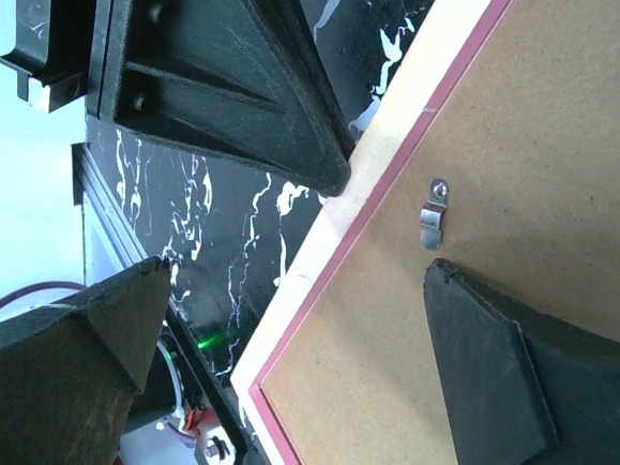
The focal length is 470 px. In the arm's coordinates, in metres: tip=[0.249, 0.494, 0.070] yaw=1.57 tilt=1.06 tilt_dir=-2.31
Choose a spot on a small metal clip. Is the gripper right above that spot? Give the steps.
Small metal clip: pixel (438, 196)
Going straight down, the gripper lands at: (377, 245)
Offset right in the image: about 0.026 m
Offset up in the image: about 0.023 m
Image right, in the arm's axes = (cos(yaw), sin(yaw)) = (cos(1.57), sin(1.57)) = (0.001, 1.000)
Image up, in the arm's axes = (-sin(yaw), cos(yaw)) = (-1.000, 0.001)
Move = offset right * image right + offset up * image up = 0.026 * (0.001, 1.000) + 0.023 * (-1.000, 0.001) = (-0.023, 0.026) m
New position = tip + move = (0.249, 0.494) + (-0.023, 0.026) = (0.226, 0.520) m
Length of the move = sqrt((-0.023)^2 + 0.026^2) = 0.035 m
Lined up (within 0.02 m)? 0.035 >= 0.02, so no
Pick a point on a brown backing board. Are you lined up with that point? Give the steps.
Brown backing board: pixel (595, 144)
Going straight down, the gripper lands at: (377, 245)
Offset right in the image: about 0.070 m
Offset up in the image: about 0.043 m
Image right, in the arm's axes = (cos(yaw), sin(yaw)) = (cos(1.57), sin(1.57)) = (0.001, 1.000)
Image up, in the arm's axes = (-sin(yaw), cos(yaw)) = (-1.000, 0.001)
Move = offset right * image right + offset up * image up = 0.070 * (0.001, 1.000) + 0.043 * (-1.000, 0.001) = (-0.043, 0.070) m
New position = tip + move = (0.249, 0.494) + (-0.043, 0.070) = (0.206, 0.564) m
Length of the move = sqrt((-0.043)^2 + 0.070^2) = 0.082 m
Lined up (within 0.02 m)? 0.082 >= 0.02, so no
